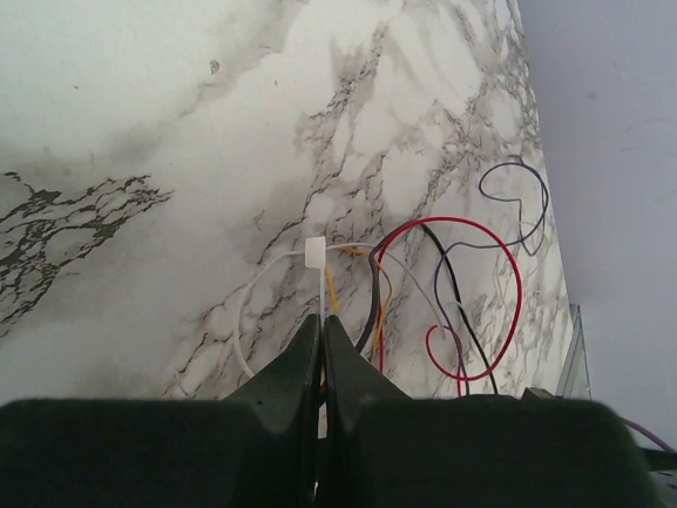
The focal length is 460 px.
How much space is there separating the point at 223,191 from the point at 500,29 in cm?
43.7

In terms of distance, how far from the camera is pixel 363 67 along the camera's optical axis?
26.0 centimetres

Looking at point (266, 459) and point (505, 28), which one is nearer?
point (266, 459)

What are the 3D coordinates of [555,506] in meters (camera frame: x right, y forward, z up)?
(0.014, 0.029, -0.016)

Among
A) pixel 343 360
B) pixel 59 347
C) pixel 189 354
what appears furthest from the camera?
pixel 189 354

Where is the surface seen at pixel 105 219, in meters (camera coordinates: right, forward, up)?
(-0.070, 0.136, 0.010)

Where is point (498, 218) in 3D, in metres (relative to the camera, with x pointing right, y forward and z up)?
(0.149, 0.432, 0.033)

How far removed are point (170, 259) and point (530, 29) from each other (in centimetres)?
64.2

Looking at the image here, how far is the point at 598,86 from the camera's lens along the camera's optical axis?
61.2 centimetres

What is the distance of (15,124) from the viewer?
0.12m

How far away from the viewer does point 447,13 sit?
0.37 meters

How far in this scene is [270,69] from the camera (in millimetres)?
199

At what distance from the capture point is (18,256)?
0.12 metres

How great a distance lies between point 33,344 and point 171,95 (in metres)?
0.09

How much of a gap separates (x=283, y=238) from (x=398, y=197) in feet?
0.35

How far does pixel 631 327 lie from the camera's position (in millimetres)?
716

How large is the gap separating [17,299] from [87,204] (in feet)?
0.11

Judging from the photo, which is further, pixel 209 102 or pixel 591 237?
pixel 591 237

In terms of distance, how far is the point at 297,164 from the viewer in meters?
0.21

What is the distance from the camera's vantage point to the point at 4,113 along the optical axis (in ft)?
0.38

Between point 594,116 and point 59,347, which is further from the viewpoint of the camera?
point 594,116

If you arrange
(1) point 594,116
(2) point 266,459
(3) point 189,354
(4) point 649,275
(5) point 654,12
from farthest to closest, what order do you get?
(4) point 649,275 > (1) point 594,116 > (5) point 654,12 > (3) point 189,354 > (2) point 266,459

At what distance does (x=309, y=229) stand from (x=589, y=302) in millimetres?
670
